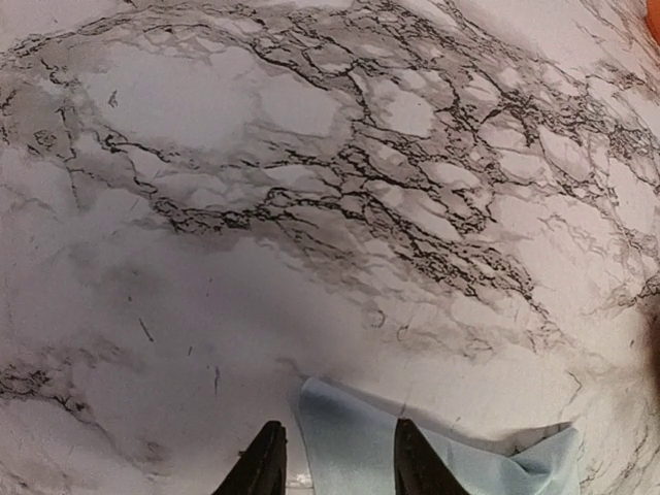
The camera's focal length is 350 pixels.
The depth of point (406, 80) is 134 mm.
A straight line from point (296, 469) to point (223, 253) would be 83 mm long.
Given point (223, 253) and point (498, 126), the farther one from the lens is point (498, 126).
Point (185, 204) appears at a camera distance of 114 mm.
Point (582, 161) has a depth from the camera of 150 mm.
Point (517, 308) appears at a camera distance of 133 mm.
